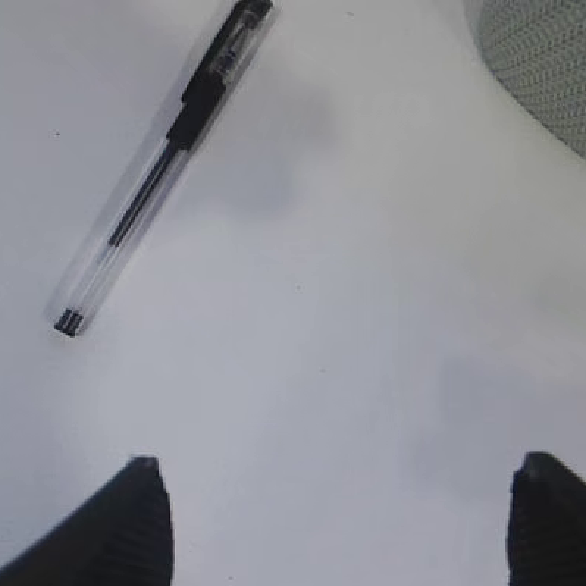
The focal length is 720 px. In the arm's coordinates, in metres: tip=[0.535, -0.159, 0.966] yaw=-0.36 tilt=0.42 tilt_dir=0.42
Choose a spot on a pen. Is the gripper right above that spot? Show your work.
Pen: pixel (235, 43)
Spot straight below the gripper: (195, 333)
Gap right in the image ≈ 0.020 m
Gap up in the image ≈ 0.112 m
Image right, in the arm's axes = (cos(yaw), sin(yaw)) = (cos(-0.36), sin(-0.36)) = (0.936, -0.352)
Image up, in the arm's axes = (-sin(yaw), cos(yaw)) = (0.352, 0.936)
Move = gap right · image right + gap up · image up = 0.020 · (0.936, -0.352) + 0.112 · (0.352, 0.936) = (0.058, 0.098) m
New position = tip + move = (0.535, -0.159) + (0.058, 0.098) = (0.593, -0.061) m
Length of the move = √(0.058² + 0.098²) = 0.114 m
Lined up (within 0.02 m)? 0.114 ≥ 0.02, so no
